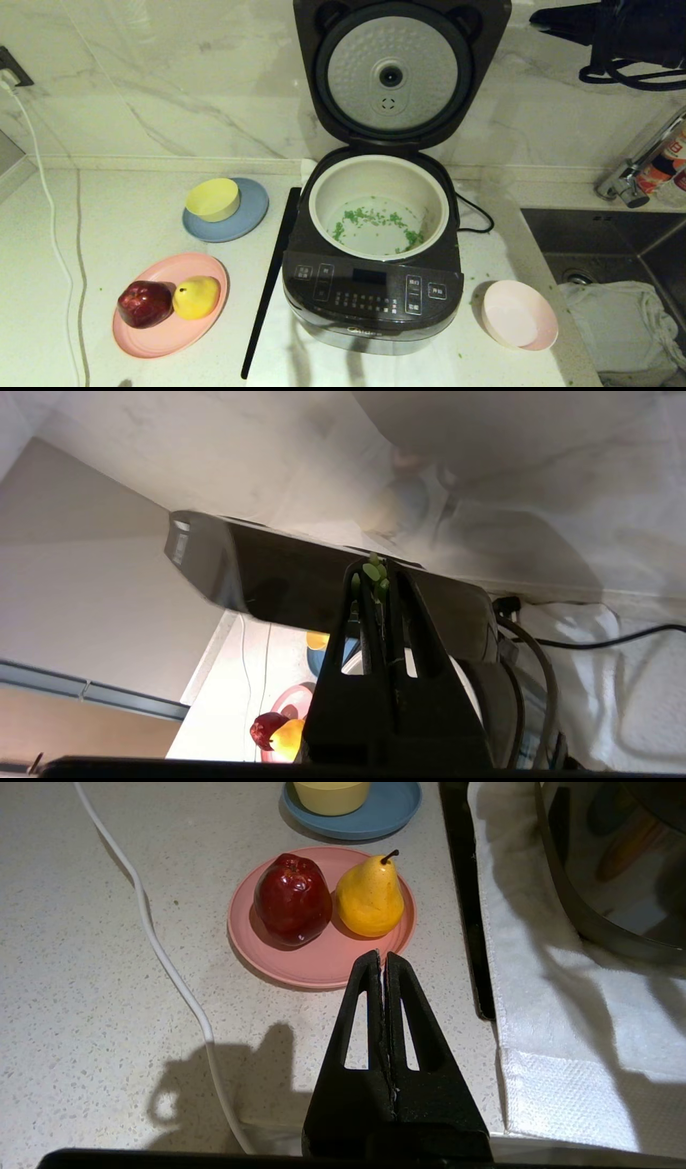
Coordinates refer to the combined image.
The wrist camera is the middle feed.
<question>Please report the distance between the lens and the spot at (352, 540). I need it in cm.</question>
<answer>63.3 cm</answer>
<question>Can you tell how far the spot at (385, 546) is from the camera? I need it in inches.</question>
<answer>22.8 in</answer>
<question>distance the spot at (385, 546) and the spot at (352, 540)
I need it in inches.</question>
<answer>3.1 in</answer>
